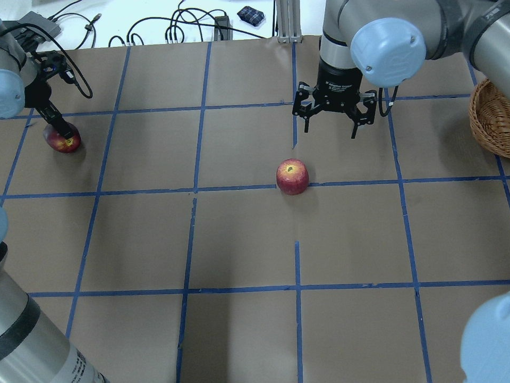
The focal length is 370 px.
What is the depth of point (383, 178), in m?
0.875
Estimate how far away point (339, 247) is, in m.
0.819
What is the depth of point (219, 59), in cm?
106.0
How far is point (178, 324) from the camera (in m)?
0.767
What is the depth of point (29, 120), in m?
1.008
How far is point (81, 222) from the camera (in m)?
0.874
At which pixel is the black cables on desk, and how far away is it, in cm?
(188, 25), 122.9 cm
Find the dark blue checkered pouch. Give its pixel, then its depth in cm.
(252, 16), 121.1 cm
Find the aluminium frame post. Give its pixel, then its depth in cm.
(288, 11), 97.3 cm
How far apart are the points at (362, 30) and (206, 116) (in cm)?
63.4
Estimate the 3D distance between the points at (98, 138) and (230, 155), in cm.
36.2
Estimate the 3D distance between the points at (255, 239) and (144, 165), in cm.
35.3
